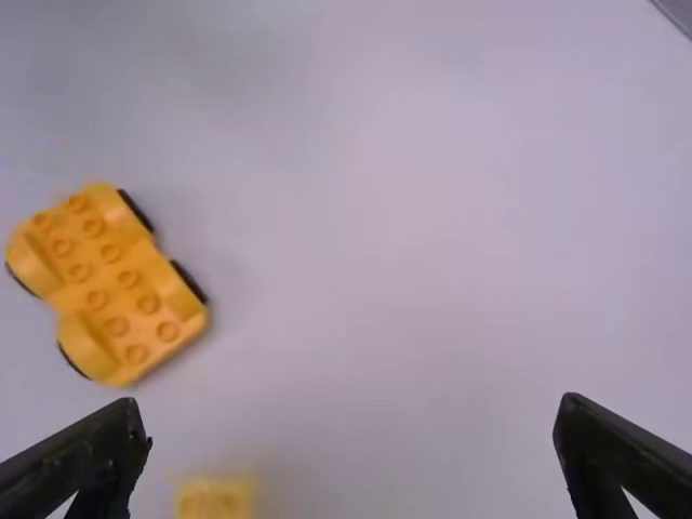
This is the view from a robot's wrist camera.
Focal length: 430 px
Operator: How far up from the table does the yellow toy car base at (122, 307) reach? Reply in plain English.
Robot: The yellow toy car base at (122, 307) stands 0.033 metres high.
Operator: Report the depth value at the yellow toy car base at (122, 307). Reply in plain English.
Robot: The yellow toy car base at (122, 307) has a depth from the camera of 0.190 metres.
